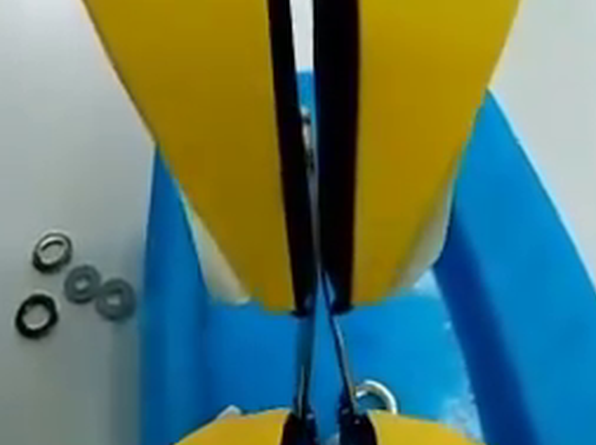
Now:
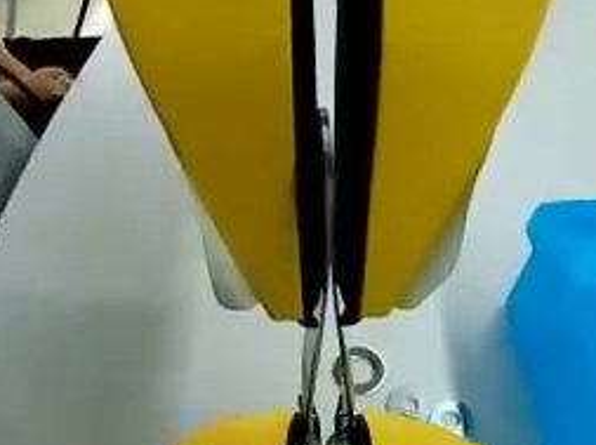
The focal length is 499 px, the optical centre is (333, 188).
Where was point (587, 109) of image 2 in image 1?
hidden
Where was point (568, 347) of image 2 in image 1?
[170, 212]
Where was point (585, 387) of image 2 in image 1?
[168, 248]
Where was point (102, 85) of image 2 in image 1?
out of view
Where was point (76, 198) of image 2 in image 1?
out of view
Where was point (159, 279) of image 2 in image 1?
out of view
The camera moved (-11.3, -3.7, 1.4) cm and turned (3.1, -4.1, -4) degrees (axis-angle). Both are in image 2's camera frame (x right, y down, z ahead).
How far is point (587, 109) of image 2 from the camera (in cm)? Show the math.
Same point in image 1: hidden, so can't triangulate
Depth by eye ≈ 30.2 cm
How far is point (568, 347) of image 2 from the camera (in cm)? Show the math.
Same point in image 1: (170, 212)
Lens distortion: too large to triangulate
Depth by eye ≈ 13.7 cm
